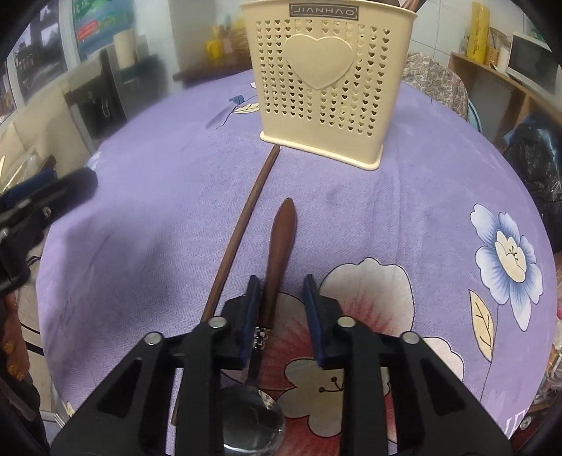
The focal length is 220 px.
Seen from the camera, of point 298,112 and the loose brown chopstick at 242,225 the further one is point 298,112.
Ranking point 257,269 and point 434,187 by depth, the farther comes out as point 434,187.
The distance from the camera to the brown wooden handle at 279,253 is 13.6 centimeters.
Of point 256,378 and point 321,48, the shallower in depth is point 256,378.
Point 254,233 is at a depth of 15.4 centimeters.
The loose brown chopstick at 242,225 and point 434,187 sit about 18.9 centimeters from each other.
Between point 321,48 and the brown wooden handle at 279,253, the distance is 15.6 centimeters.
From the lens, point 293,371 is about 9.9 centimeters away.
